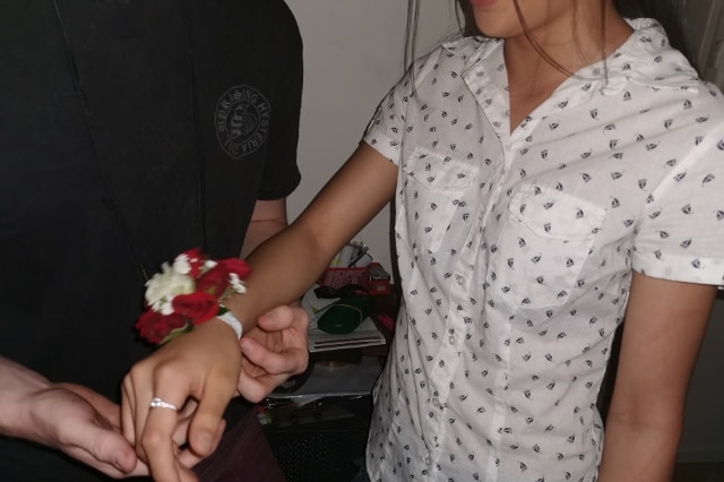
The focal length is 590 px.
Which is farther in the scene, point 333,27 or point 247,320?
point 333,27

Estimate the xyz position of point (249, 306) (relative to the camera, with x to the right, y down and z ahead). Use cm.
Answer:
(-17, 10, 90)

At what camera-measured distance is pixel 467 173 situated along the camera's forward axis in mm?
1004

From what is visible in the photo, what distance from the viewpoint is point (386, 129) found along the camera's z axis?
113 centimetres

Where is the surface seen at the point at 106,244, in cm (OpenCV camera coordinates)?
(-38, 1, 88)

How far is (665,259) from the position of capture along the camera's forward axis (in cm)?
80

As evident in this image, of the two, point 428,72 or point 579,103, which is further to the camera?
point 428,72

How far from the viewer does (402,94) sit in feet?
3.76

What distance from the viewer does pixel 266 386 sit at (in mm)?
862

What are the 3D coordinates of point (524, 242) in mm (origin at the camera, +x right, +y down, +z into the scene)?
(248, 3, 900)

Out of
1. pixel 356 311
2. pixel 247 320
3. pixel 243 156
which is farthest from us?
pixel 356 311

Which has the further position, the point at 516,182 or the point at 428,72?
the point at 428,72

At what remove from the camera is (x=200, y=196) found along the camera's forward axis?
3.26 ft

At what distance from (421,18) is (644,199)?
1.11m

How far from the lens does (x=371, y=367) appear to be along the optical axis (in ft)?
5.63

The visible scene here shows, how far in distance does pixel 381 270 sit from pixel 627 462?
1.11 metres

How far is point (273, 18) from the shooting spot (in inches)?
42.0

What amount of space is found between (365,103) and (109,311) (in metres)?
1.11

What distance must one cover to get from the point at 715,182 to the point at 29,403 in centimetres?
92

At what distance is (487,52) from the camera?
1.08 meters

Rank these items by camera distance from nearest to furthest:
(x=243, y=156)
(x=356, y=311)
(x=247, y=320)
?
(x=247, y=320) → (x=243, y=156) → (x=356, y=311)

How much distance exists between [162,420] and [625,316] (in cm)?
70

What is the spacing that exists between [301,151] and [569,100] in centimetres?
103
